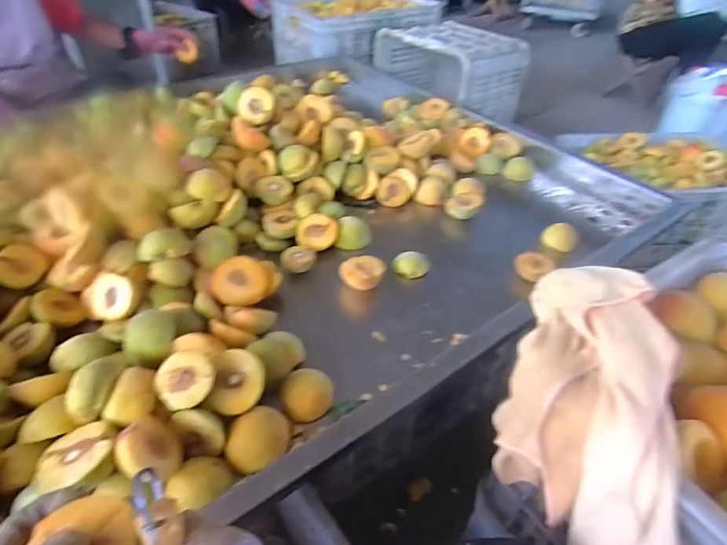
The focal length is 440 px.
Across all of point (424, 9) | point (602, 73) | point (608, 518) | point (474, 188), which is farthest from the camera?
point (602, 73)

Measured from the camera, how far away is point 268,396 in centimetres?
50.3

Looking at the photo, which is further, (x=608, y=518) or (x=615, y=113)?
(x=615, y=113)

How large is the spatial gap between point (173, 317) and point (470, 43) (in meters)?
1.135

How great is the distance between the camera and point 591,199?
2.730 feet

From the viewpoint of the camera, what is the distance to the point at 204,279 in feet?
1.955

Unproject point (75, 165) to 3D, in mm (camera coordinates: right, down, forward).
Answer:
(-496, -185, 761)

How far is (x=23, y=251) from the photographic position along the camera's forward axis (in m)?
0.597

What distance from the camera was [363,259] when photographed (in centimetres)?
65.3

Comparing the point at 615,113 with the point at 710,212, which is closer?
the point at 710,212

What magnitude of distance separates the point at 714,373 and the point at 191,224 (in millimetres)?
659

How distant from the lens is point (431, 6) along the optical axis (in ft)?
5.048

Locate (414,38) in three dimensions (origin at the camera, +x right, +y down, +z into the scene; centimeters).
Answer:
(14.0, -63.6, 120.3)

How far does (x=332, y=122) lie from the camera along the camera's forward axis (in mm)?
873

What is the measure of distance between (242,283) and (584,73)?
98.97 inches

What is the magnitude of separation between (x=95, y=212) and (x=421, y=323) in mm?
476

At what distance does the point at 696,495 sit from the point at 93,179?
29.51 inches

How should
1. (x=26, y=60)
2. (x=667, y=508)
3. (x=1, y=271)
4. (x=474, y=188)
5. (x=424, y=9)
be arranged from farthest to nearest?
(x=424, y=9)
(x=26, y=60)
(x=474, y=188)
(x=1, y=271)
(x=667, y=508)

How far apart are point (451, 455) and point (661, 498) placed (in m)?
0.572

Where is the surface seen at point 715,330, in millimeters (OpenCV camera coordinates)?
(354, 58, 444)

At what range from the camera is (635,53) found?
85.90 inches

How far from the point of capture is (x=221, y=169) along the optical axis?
70.6 centimetres

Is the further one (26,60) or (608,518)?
(26,60)
